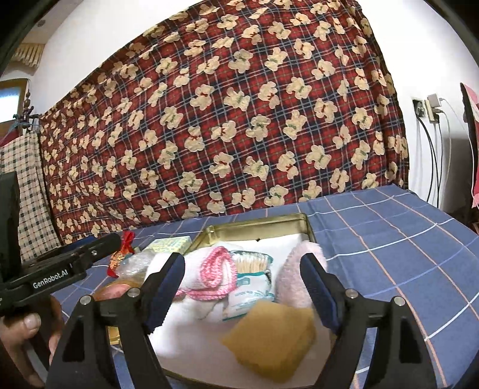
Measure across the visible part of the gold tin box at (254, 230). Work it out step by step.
Real size: about 20.7 cm
Edges: (196, 236), (310, 226)
Apparent size = sqrt((310 - 196)^2 + (236 - 226)^2) = 114 px
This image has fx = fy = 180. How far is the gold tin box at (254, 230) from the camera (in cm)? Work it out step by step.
Distance from the camera = focal length * real size / apparent size = 180 * 20.7 / 114 = 32.7 cm
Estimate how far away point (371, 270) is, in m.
0.201
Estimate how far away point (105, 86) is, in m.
0.436
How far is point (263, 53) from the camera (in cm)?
39.5
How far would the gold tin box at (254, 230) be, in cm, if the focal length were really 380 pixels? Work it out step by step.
Distance from the camera = focal length * real size / apparent size = 380 * 20.7 / 114 = 69.0 cm
